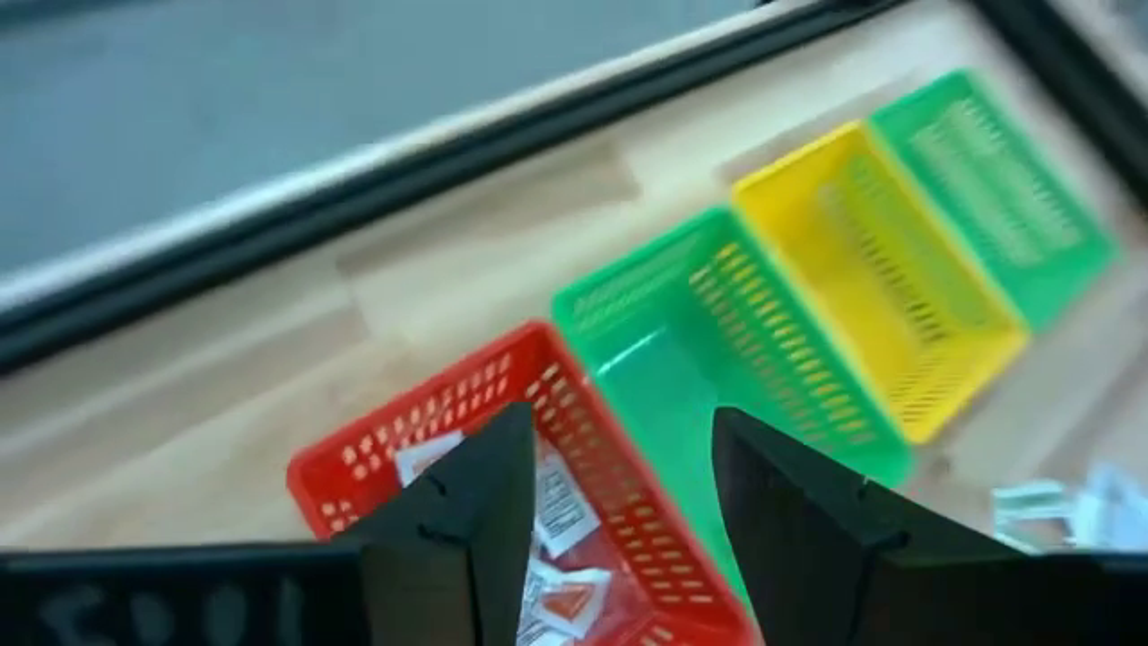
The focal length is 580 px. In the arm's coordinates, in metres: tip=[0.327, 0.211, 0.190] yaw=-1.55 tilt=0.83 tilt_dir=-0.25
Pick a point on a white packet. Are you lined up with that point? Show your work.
White packet: pixel (567, 521)
Where the gripper would land if lowered vertically: (493, 530)
Offset right in the picture ~ 0.031 m
Offset up in the picture ~ 0.004 m
Picture right, in the arm's axes = (cos(yaw), sin(yaw)) = (cos(-1.55), sin(-1.55)) = (0.021, -1.000)
Picture up, in the arm's axes = (-sin(yaw), cos(yaw)) = (1.000, 0.021)
Move = offset right * picture right + offset up * picture up = 0.031 * (0.021, -1.000) + 0.004 * (1.000, 0.021) = (0.005, -0.031) m
Target = tip + move = (0.327, 0.211) + (0.005, -0.031) = (0.332, 0.180) m
Length of the move = sqrt(0.005**2 + (-0.031)**2) = 0.031 m
Lined up (within 0.02 m)? 0.031 >= 0.02, so no
